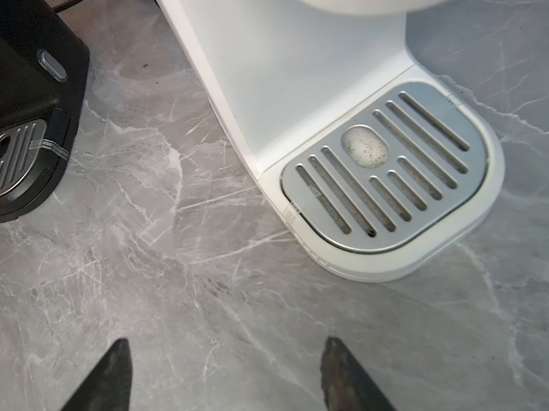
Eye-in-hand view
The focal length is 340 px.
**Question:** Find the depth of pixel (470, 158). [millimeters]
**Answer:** 210 millimeters

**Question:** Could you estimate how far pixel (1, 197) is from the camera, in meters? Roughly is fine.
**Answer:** 0.26 meters

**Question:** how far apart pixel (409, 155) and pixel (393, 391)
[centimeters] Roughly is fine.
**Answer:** 12 centimeters

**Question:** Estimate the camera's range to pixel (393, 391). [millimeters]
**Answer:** 183 millimeters

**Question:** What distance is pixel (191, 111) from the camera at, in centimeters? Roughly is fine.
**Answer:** 28 centimeters

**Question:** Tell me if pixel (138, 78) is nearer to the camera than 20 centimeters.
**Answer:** no

